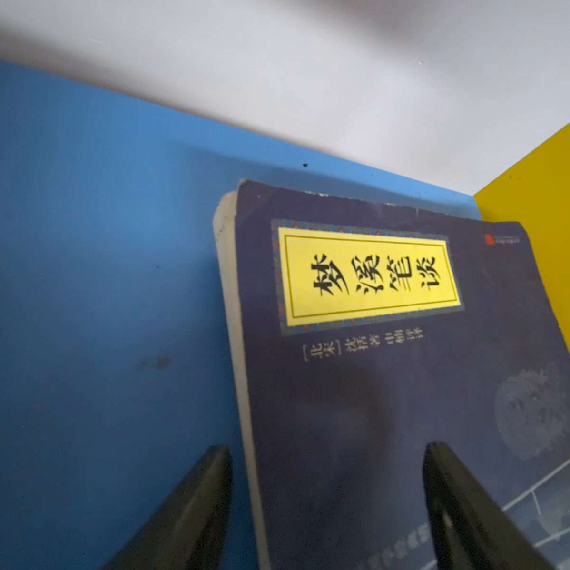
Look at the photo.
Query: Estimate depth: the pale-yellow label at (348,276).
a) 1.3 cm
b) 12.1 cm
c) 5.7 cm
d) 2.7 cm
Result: b
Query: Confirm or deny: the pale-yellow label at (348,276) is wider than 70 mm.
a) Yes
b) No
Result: b
